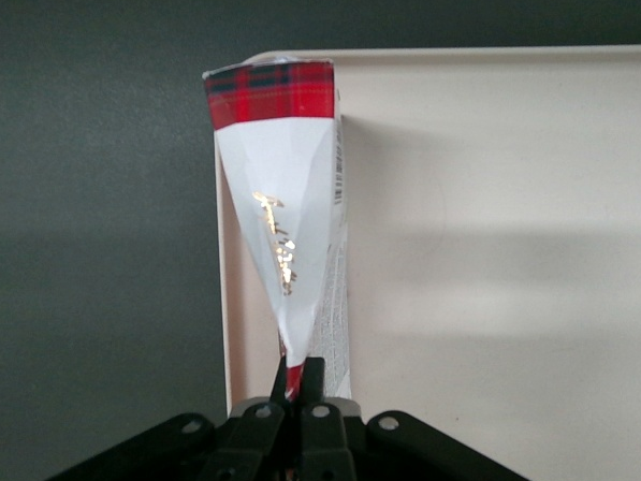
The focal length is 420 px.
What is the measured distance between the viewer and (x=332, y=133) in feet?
0.43

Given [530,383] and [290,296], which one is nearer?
[290,296]

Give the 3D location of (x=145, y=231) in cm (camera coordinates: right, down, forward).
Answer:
(-10.0, -0.5, 23.9)

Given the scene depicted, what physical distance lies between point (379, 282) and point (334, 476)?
15.4 centimetres

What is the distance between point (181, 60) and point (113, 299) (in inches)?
5.53

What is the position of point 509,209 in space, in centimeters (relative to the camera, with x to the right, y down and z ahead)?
(10.3, -1.7, 22.4)

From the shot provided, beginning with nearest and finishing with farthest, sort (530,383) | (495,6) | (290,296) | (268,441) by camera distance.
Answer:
1. (268,441)
2. (290,296)
3. (495,6)
4. (530,383)

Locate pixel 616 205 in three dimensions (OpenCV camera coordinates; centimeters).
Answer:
(16.0, -1.9, 22.0)

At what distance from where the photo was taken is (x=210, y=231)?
0.24 meters

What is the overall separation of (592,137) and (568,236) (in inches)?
2.10

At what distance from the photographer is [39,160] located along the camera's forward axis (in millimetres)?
237

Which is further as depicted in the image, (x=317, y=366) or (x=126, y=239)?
(x=126, y=239)

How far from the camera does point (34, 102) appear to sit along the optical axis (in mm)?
233

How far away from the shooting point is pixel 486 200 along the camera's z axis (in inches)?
8.81

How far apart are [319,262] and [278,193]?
26 mm

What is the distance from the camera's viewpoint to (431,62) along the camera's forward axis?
216mm

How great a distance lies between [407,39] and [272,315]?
167 millimetres

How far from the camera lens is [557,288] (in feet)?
0.75

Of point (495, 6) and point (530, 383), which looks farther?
point (530, 383)

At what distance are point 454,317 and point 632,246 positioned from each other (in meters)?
0.10

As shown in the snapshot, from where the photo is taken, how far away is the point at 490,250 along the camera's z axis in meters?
0.23

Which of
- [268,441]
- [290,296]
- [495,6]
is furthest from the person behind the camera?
[495,6]

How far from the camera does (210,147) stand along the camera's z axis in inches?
9.07
